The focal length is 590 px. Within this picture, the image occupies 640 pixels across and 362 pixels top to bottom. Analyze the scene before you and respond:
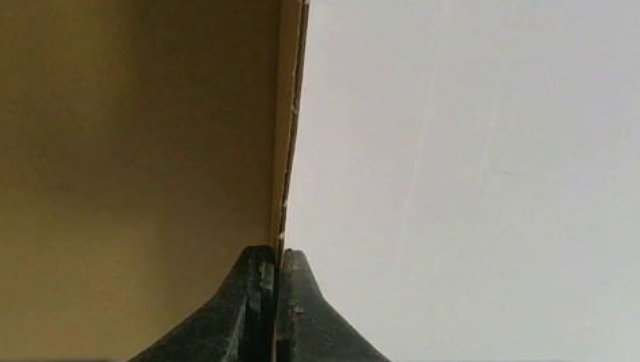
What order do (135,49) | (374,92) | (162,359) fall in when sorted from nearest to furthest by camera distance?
(162,359)
(135,49)
(374,92)

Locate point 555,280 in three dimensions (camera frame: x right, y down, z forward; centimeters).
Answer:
(24.6, 10.4, 61.9)

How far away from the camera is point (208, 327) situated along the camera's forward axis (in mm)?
91

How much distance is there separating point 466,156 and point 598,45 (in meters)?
0.160

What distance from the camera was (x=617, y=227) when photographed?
59.8 cm

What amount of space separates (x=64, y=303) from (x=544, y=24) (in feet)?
1.712

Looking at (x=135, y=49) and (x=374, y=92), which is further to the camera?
(x=374, y=92)

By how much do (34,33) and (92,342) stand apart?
98mm

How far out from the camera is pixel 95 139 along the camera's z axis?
6.24 inches

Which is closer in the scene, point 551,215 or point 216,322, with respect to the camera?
point 216,322

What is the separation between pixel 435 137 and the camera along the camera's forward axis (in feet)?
1.979

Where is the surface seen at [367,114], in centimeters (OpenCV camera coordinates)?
(4.9, -6.9, 60.6)

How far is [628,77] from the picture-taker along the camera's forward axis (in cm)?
56.5

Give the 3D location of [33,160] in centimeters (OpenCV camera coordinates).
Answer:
(-7.9, -0.6, 15.9)

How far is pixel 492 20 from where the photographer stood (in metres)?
0.574

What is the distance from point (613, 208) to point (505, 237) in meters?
0.108

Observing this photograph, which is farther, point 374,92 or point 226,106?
point 374,92

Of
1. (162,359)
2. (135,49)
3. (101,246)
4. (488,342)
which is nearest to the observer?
(162,359)

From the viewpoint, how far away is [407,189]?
0.618 m

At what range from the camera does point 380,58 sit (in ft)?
1.945

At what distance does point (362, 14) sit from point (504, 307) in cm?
34.2

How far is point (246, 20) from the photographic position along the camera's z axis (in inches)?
5.92

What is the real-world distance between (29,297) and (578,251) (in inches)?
21.96
